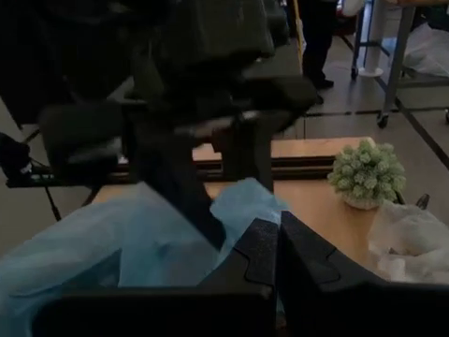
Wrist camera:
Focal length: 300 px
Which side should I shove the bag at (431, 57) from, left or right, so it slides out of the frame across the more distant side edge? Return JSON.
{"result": "right"}
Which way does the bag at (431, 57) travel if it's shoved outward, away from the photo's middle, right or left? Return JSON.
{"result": "right"}
